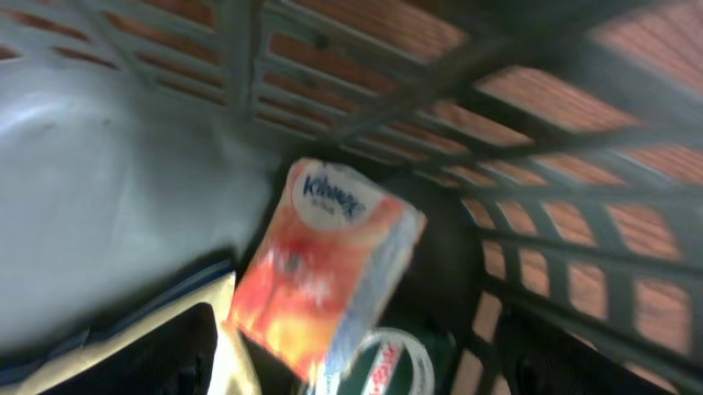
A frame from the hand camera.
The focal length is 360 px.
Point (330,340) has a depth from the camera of 13 cm.
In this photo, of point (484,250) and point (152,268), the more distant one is point (484,250).
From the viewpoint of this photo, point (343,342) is 13 cm away.
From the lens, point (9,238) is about 13 cm away.
